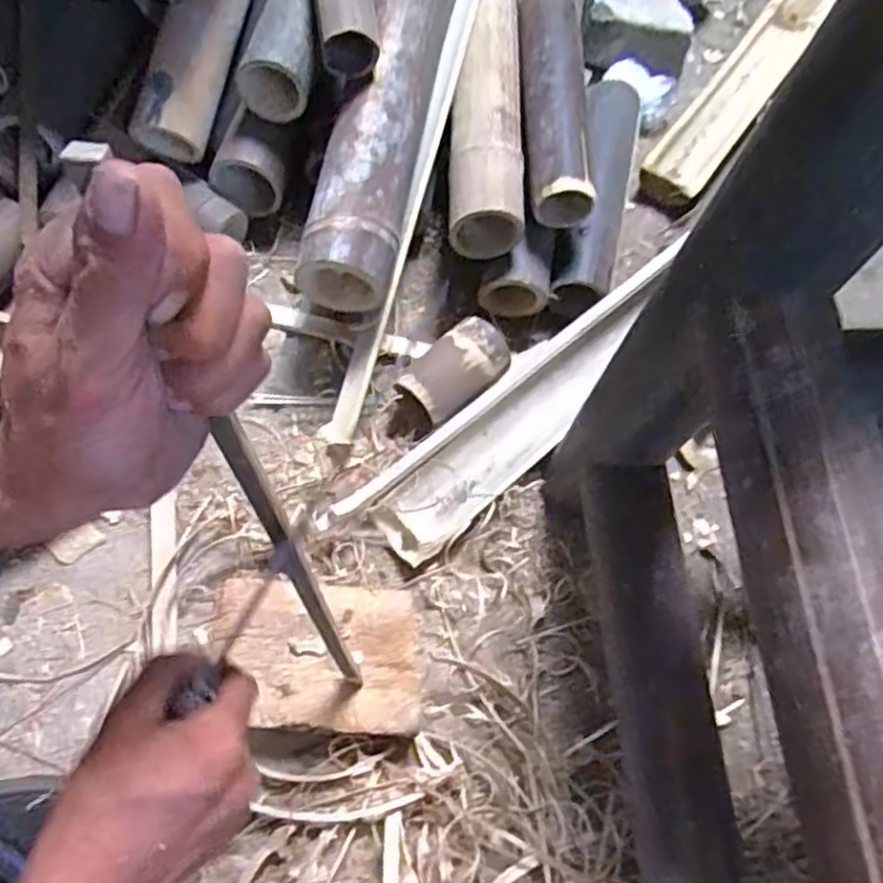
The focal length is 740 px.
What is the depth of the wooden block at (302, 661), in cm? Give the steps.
Edges: (210, 629), (420, 629)
Physical size ≈ 17.0 cm
Size in pixels = 420 − 210 = 210 px
Distance = focal length × physical size ÷ size in pixels = 740 × 17.0 ÷ 210 = 59.9 cm
